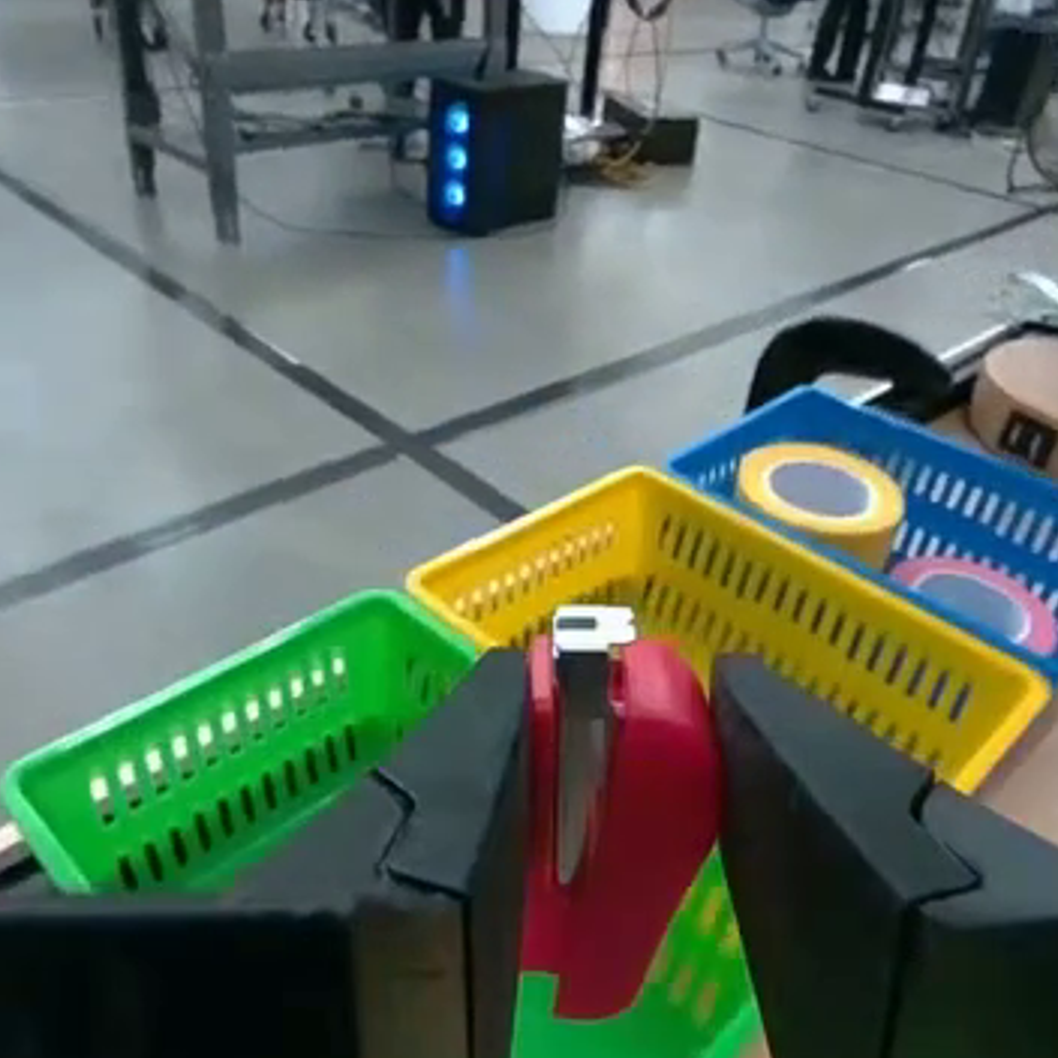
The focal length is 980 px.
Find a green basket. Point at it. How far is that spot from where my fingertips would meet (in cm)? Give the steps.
Where the fingertips would meet: pixel (620, 716), depth ≈ 11.0 cm
Green basket: pixel (157, 798), depth ≈ 24.5 cm
Ahead = object depth − fingertip depth = 24.5 − 11.0 = 13.5 cm
Right of the fingertips ≈ -10.4 cm
Down from the fingertips ≈ 4.5 cm
Total distance = √(ahead² + right² + down²) = √(13.5² + (-10.4)² + 4.5²) = 17.6 cm
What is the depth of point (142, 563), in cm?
179.1
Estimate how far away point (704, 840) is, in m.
0.099
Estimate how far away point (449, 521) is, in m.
2.006
